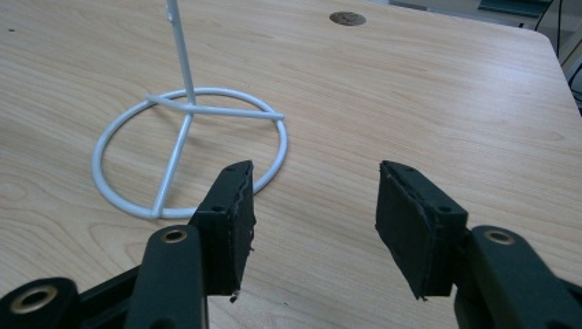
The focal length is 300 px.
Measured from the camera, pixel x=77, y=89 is 26 cm away.
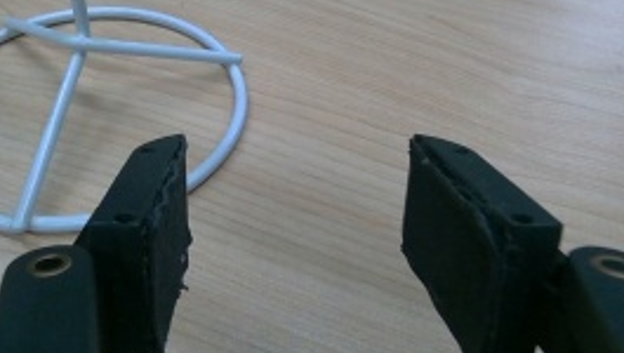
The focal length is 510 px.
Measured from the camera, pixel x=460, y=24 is 28 cm away.
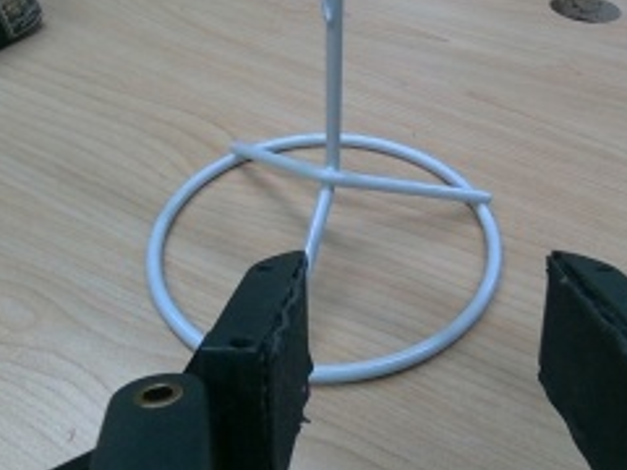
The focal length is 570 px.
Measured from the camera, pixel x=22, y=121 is 30 cm away.
